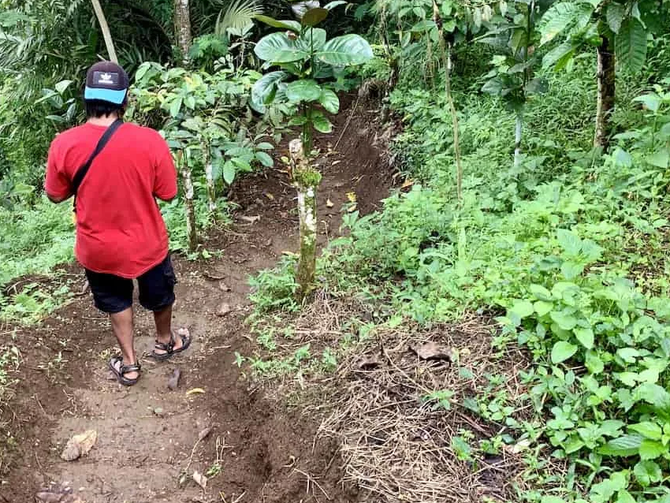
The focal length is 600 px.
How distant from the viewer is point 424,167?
5220 millimetres

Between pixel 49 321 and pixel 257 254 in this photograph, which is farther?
pixel 257 254

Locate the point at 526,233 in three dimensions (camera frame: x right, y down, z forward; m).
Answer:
(1.01, -0.10, 3.28)

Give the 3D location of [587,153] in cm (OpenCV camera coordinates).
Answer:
(159, -63, 388)

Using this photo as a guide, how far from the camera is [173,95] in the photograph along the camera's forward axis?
4399 millimetres

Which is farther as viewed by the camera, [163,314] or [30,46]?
[30,46]

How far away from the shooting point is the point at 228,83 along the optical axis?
4.66 meters

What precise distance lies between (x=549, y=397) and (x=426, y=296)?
0.88m

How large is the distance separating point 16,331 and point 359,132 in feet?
15.0

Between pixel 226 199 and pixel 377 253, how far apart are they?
252 centimetres

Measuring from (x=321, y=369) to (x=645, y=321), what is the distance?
144 centimetres

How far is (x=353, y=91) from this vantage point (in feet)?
26.4

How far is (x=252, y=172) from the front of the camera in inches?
249

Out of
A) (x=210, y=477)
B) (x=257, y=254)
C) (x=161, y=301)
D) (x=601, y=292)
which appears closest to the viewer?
(x=601, y=292)

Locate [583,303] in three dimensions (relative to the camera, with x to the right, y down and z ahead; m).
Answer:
(0.99, 0.20, 2.52)

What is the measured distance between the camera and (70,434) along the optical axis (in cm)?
318

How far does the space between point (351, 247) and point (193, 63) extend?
4.35 meters

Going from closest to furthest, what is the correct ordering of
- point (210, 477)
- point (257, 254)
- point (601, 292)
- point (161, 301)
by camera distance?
point (601, 292) < point (210, 477) < point (161, 301) < point (257, 254)

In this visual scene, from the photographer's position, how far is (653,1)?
287cm

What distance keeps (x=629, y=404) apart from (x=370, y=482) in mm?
984

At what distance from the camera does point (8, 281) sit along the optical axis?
4.20 m

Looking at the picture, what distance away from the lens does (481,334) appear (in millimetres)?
2807

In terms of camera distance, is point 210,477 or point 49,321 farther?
point 49,321
